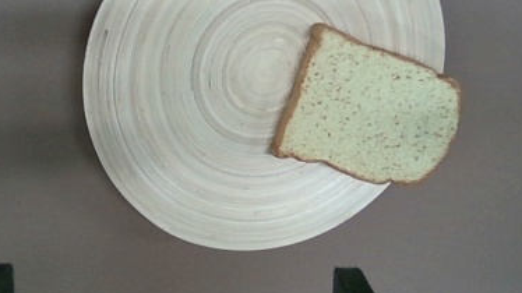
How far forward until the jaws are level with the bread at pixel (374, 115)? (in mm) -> 285 mm.
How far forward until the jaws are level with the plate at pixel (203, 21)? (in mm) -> 263 mm.
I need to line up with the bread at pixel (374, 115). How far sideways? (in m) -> Right by 0.146 m.
